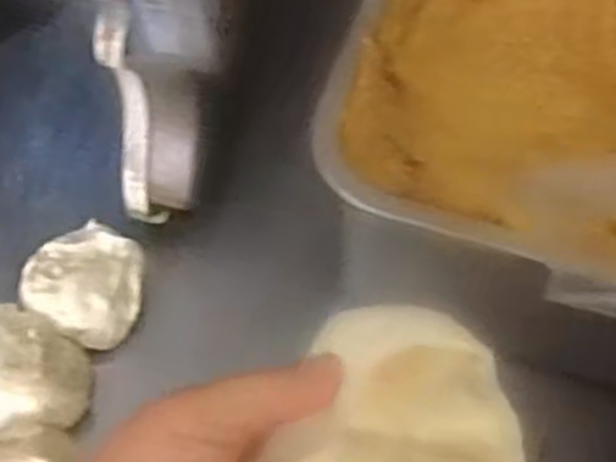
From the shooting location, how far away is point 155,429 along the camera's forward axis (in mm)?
305

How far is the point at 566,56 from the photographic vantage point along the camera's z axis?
0.545 meters

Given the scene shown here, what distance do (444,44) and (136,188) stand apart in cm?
19.7

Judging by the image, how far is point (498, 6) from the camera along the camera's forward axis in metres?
0.556

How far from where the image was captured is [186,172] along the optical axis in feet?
1.896

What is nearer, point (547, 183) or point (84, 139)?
point (547, 183)

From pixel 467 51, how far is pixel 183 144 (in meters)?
0.167

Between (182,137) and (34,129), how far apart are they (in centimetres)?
14.9

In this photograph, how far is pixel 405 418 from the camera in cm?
30.0

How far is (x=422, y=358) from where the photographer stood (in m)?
0.306

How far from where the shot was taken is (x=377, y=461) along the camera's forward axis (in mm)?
298

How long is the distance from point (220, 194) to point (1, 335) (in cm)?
17.8

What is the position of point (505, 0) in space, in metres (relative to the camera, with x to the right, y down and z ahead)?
(0.107, -0.125, 0.555)

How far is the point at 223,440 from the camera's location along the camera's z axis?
30.8 cm

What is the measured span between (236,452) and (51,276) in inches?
11.58

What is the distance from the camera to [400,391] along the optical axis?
0.992ft

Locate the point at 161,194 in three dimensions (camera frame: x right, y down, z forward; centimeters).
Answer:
(-8.8, -2.2, 58.8)

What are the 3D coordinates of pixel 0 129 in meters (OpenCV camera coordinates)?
(-0.210, -0.069, 0.661)
